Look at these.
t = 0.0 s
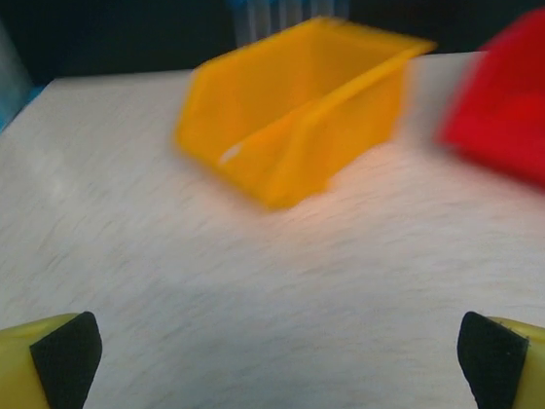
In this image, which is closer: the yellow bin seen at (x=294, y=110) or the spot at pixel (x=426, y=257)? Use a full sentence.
Between the yellow bin seen at (x=294, y=110) and the spot at pixel (x=426, y=257), the one closer to the camera is the spot at pixel (x=426, y=257).
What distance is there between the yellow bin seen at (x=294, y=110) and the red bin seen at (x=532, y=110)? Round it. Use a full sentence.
The estimated distance from the red bin seen at (x=532, y=110) to the yellow bin seen at (x=294, y=110) is 23cm.
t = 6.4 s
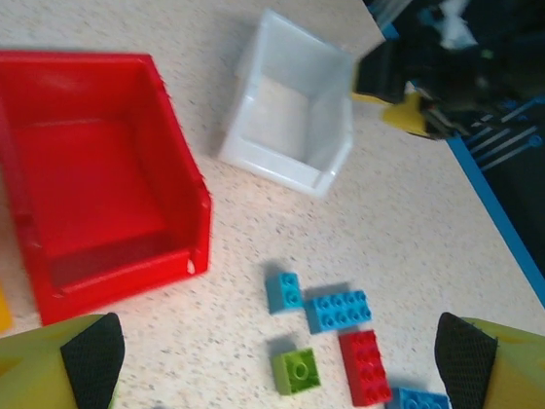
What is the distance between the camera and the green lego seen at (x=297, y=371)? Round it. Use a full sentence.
The distance between the camera and the green lego seen at (x=297, y=371) comes out to 32cm.
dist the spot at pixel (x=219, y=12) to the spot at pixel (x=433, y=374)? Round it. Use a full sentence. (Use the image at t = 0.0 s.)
The distance of the spot at pixel (x=219, y=12) from the spot at pixel (x=433, y=374) is about 43cm.
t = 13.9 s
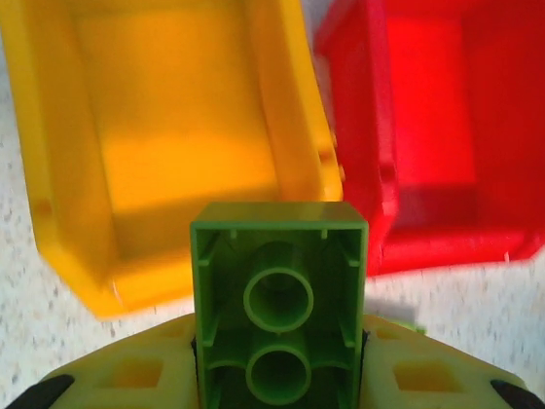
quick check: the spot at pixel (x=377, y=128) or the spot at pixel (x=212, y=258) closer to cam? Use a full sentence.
When the spot at pixel (x=377, y=128) and the spot at pixel (x=212, y=258) are compared by distance to the camera, the closer is the spot at pixel (x=212, y=258).
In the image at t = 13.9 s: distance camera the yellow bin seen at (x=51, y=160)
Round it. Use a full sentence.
The yellow bin seen at (x=51, y=160) has a depth from the camera of 14cm.
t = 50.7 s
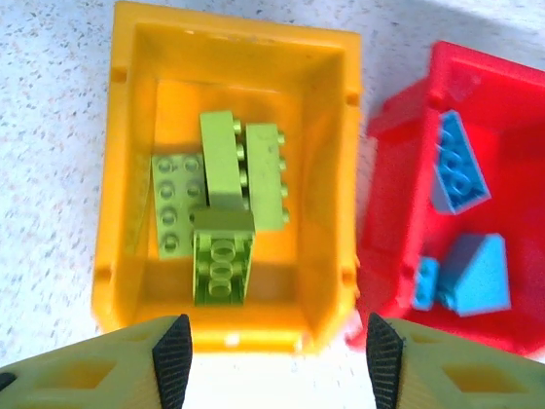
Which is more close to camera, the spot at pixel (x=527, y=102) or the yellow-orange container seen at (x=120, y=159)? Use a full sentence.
Of the spot at pixel (x=527, y=102) and the yellow-orange container seen at (x=120, y=159), the one in front from the camera's view is the yellow-orange container seen at (x=120, y=159).
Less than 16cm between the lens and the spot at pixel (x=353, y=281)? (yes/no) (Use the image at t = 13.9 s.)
Yes
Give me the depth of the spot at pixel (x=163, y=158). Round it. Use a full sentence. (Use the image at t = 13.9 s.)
The distance between the camera and the spot at pixel (x=163, y=158) comes out to 22cm.
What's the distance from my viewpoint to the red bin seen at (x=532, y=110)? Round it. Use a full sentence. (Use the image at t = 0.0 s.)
The range from the camera to the red bin seen at (x=532, y=110) is 36cm.
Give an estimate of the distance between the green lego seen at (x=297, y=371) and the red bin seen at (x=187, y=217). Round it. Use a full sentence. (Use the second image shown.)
Measured in 3D, the distance from the green lego seen at (x=297, y=371) to the red bin seen at (x=187, y=217) is 16cm.
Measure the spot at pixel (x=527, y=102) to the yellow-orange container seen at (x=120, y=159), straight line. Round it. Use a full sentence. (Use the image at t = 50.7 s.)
Between the spot at pixel (x=527, y=102) and the yellow-orange container seen at (x=120, y=159), the distance is 24cm.
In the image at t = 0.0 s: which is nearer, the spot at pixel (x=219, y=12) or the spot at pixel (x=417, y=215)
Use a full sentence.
Looking at the spot at pixel (x=219, y=12) and the spot at pixel (x=417, y=215), what sits nearer the lens is the spot at pixel (x=417, y=215).
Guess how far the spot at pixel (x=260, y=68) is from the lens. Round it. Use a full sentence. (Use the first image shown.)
Looking through the camera, the spot at pixel (x=260, y=68) is about 33cm away.
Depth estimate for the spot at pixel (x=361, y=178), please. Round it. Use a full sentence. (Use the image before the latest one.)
The camera is separated from the spot at pixel (x=361, y=178) by 19cm.
